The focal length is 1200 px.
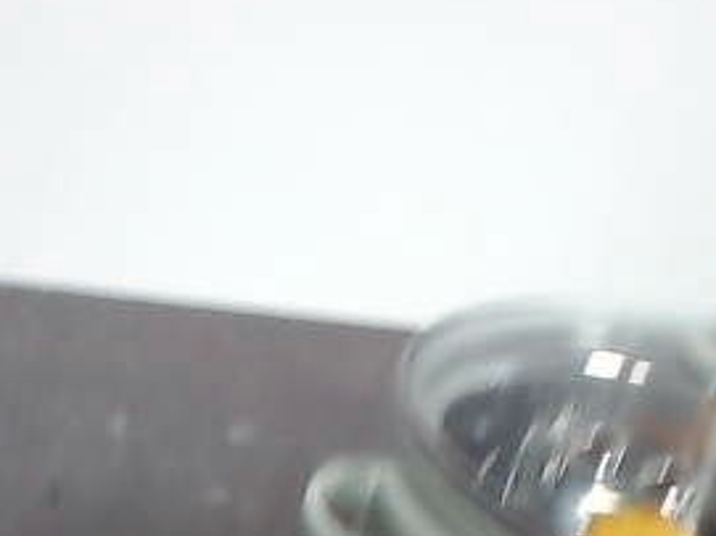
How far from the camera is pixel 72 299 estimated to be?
2.613 ft

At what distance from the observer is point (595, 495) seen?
45.8 centimetres

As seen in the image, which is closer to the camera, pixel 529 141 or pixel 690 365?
pixel 690 365

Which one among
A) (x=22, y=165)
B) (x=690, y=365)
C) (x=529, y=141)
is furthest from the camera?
(x=529, y=141)

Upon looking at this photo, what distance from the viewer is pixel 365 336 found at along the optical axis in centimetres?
83.8

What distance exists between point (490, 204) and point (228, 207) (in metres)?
0.18

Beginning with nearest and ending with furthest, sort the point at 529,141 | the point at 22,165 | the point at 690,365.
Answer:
the point at 690,365
the point at 22,165
the point at 529,141

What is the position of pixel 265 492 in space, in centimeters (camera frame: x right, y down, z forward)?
(-4.6, 11.1, 58.4)

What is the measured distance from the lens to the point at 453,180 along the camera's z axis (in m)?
0.85

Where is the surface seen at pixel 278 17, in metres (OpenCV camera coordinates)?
(-0.050, -0.159, 0.790)

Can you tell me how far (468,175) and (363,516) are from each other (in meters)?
0.52

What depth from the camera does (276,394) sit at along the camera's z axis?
2.317 ft

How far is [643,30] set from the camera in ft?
2.74

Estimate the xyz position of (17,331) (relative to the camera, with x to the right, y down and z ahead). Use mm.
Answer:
(-205, 39, 728)

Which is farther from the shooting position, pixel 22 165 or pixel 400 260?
pixel 400 260

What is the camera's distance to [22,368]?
677 millimetres

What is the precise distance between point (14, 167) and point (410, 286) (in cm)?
28.1

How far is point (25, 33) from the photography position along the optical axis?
76.7 cm

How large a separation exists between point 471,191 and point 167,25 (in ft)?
0.77

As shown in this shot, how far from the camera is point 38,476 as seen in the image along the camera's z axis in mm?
558

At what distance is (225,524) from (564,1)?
446 millimetres

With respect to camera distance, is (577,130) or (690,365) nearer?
(690,365)

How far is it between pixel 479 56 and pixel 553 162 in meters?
0.09
